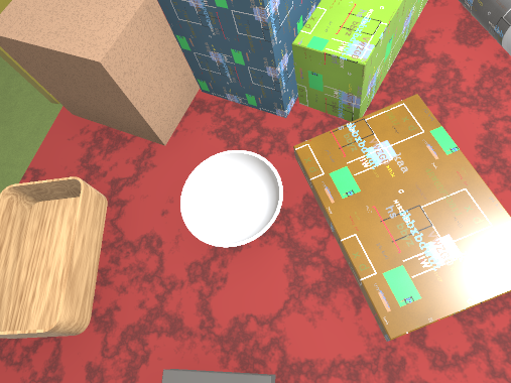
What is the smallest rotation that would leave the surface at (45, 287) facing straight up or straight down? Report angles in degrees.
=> 0
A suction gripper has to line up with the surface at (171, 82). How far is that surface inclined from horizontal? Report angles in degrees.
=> 90
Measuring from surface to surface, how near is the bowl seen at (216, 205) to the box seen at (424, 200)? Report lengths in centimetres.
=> 2.2
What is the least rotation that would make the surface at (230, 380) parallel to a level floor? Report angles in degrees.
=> 0
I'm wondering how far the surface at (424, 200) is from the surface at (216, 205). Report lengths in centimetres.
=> 17.4
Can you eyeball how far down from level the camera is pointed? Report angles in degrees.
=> 63
